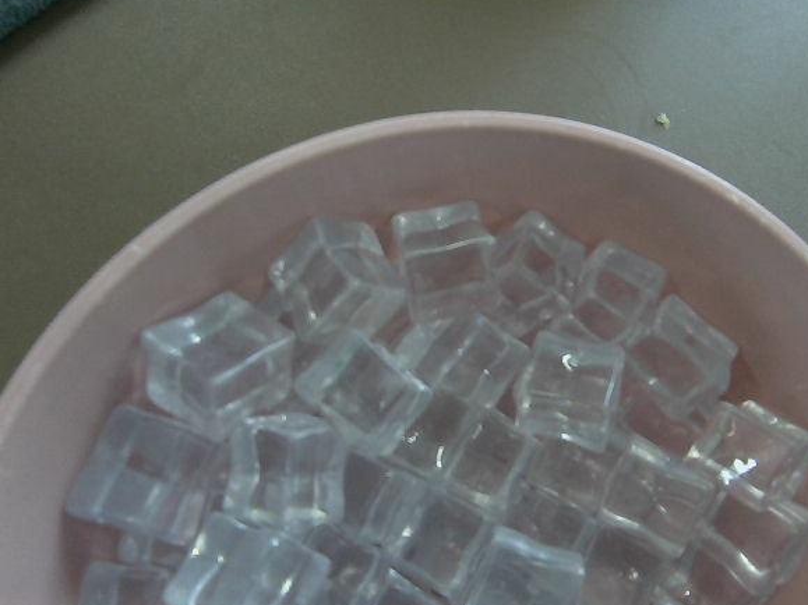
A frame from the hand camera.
Hit the ice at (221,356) from its right side, as seen in the image: would it move toward the picture's middle? Answer: No
Would shoving the ice leftward bring it closer to the middle of the picture? Answer: No
